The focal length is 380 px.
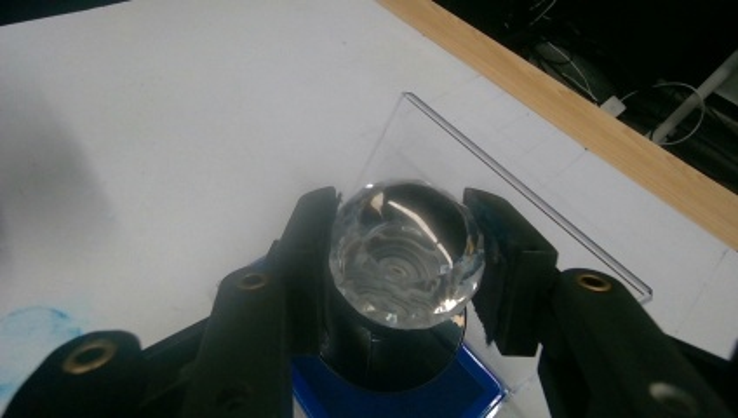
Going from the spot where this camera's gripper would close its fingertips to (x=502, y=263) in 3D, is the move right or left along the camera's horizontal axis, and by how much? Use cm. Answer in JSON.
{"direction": "right", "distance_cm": 1.9}

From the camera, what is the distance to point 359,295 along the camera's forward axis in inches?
3.28

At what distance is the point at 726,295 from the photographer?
9.87 inches

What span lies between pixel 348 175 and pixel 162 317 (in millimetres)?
146

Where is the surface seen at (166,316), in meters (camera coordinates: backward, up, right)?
(-0.202, -0.057, -0.108)

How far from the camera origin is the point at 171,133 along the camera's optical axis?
0.908 ft

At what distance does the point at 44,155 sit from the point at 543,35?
188.4 centimetres

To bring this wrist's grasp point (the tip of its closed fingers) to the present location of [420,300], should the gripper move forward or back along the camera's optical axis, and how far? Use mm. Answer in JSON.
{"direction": "back", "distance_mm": 30}

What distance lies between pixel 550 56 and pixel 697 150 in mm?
679

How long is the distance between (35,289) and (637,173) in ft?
1.471

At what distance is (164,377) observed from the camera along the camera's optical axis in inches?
2.43

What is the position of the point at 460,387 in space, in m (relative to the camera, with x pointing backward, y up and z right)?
(-0.183, -0.086, 0.045)

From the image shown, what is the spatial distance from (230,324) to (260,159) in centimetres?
22.6

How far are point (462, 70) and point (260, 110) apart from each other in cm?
19.8

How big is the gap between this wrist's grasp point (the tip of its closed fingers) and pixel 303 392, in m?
0.106

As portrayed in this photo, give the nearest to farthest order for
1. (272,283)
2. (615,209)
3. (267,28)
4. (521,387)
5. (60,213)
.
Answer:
(272,283) < (521,387) < (60,213) < (615,209) < (267,28)

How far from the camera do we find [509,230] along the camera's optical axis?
0.271 feet

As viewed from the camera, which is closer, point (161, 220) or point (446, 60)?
point (161, 220)

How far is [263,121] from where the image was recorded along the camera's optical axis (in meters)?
0.295

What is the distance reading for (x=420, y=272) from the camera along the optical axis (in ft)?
0.276

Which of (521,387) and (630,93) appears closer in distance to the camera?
(521,387)

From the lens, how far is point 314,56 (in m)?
0.351

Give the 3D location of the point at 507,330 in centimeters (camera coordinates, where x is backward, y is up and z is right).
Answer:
(-8.0, -2.5, 3.0)

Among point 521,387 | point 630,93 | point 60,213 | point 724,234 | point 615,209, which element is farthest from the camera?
point 630,93

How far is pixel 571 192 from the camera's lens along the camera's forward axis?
289 mm

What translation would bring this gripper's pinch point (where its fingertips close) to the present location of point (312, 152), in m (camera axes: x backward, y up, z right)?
(-0.170, 0.051, -0.050)

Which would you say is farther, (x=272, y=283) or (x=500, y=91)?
(x=500, y=91)
